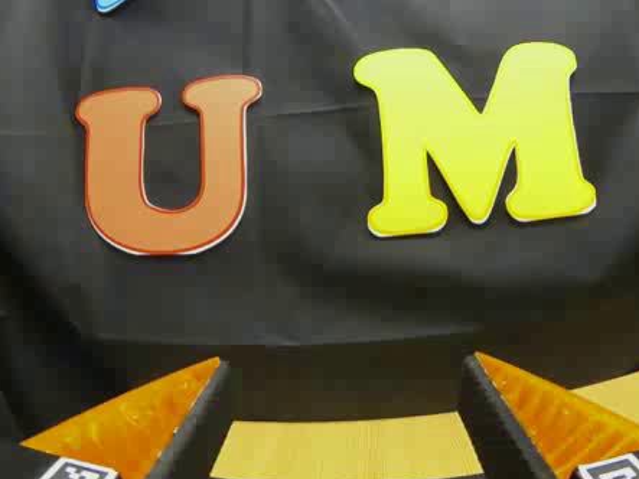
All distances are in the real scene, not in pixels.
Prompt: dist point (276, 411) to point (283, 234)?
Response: Roughly 32.4 cm in a straight line.

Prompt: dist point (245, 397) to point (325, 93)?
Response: Roughly 54.2 cm in a straight line.

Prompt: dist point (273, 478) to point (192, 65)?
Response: Roughly 69.1 cm in a straight line.

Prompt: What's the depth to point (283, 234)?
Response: Point (283, 234) sits about 65.1 cm away.

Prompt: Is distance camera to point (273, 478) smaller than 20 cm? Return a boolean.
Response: False

